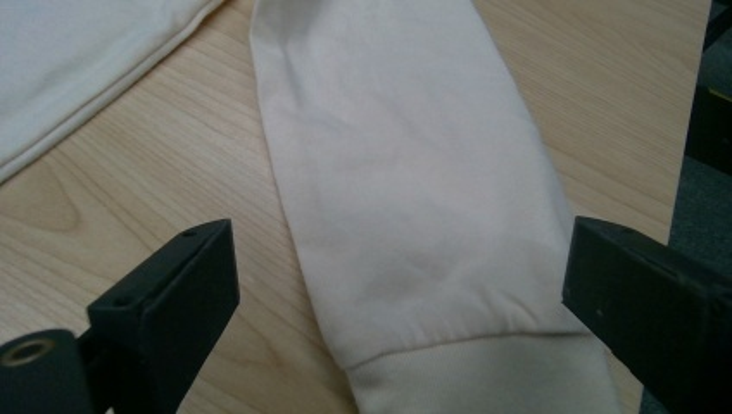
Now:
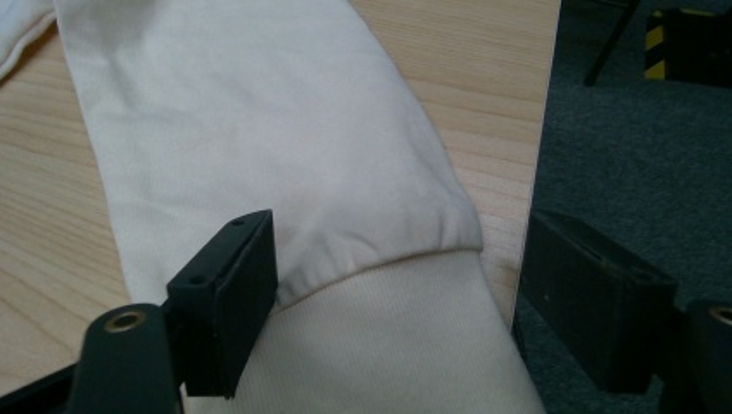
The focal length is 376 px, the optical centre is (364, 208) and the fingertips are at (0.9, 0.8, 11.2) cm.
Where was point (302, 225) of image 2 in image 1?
[456, 267]
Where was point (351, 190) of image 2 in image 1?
[503, 247]
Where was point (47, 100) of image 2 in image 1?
[222, 78]
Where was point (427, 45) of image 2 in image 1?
[574, 121]
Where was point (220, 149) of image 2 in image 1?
[382, 173]
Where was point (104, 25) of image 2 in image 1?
[285, 15]
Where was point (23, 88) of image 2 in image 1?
[198, 58]
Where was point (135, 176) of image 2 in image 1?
[306, 181]
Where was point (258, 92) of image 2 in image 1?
[417, 124]
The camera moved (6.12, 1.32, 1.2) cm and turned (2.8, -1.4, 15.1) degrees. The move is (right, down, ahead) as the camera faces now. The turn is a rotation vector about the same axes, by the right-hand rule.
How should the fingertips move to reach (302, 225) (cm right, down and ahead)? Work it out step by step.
Same point in image 1: (456, 267)
Lens distortion: small
Without the rotation = (456, 267) rotated by (-2.8, 1.4, -15.1) degrees = (481, 259)
Shift in x = 481 − 302 = 179 px
Pixels from centre = 481 − 364 = 117 px
Depth = (focal length × move right − pixels from centre × move ahead) ÷ shift = (376 × 6.12 − 117 × 1.2) ÷ 179 = (2301.12 − 140.4) ÷ 179 = 2160.72 ÷ 179 = 12.1 cm
Right of the camera = (x − centre x) × depth ÷ focal length = (302 − 364) × 12.1 ÷ 376 = -2.0 cm
Down from the camera = (y − centre y) × depth ÷ focal length = (225 − 208) × 12.1 ÷ 376 = 0.5 cm
From the fingertips = (right, down, depth) − fingertips = (-2.0, 0.5, 12.1) − (0.9, 0.8, 11.2) = (-2.9, -0.3, 0.9) cm
Between the fingers? maybe
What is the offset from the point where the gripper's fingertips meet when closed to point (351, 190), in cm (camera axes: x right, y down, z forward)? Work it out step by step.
Same point in image 1: (503, 247)
Lens distortion: small
Without the rotation = (503, 247) rotated by (-2.8, 1.4, -15.1) degrees = (522, 227)
Shift in x = 522 − 351 = 171 px
Pixels from centre = 522 − 364 = 158 px
Depth = (focal length × move right − pixels from centre × move ahead) ÷ shift = (376 × 6.12 − 158 × 1.2) ÷ 171 = (2301.12 − 189.6) ÷ 171 = 2111.52 ÷ 171 = 12.3 cm
Right of the camera = (x − centre x) × depth ÷ focal length = (351 − 364) × 12.3 ÷ 376 = -0.4 cm
Down from the camera = (y − centre y) × depth ÷ focal length = (190 − 208) × 12.3 ÷ 376 = -0.6 cm
From the fingertips = (right, down, depth) − fingertips = (-0.4, -0.6, 12.3) − (0.9, 0.8, 11.2) = (-1.3, -1.4, 1.1) cm
Between the fingers? maybe
